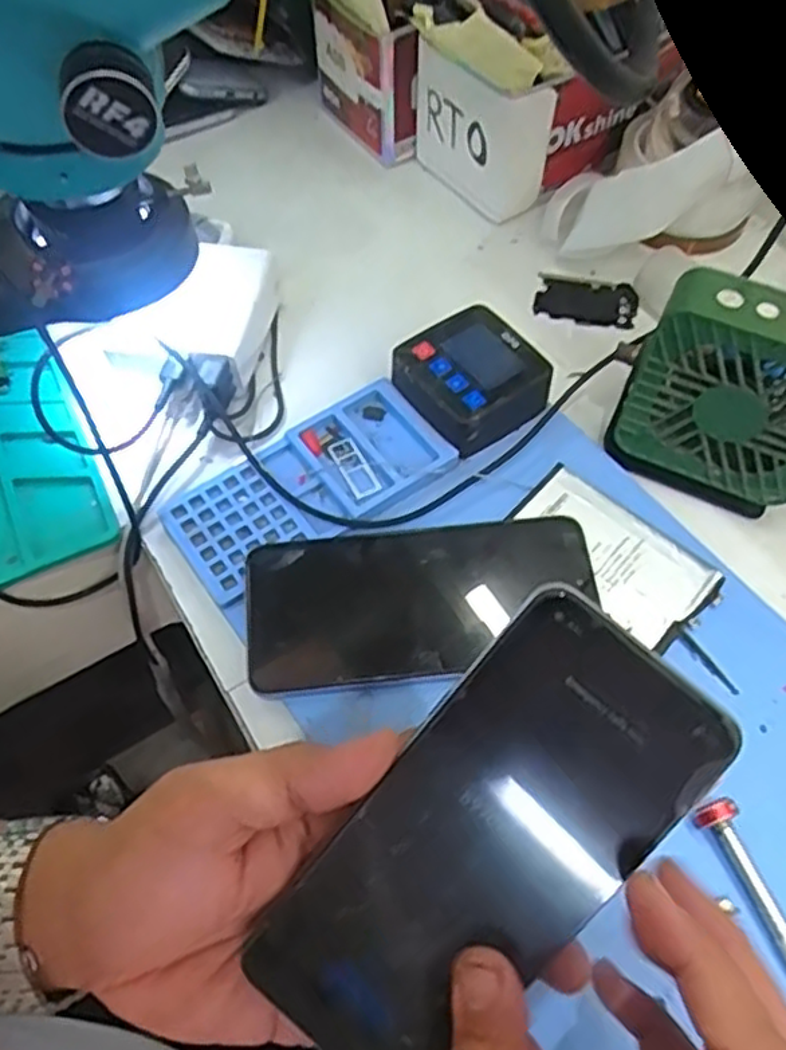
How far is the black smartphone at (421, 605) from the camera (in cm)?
38.6
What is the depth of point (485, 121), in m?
0.53
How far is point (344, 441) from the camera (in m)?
0.42
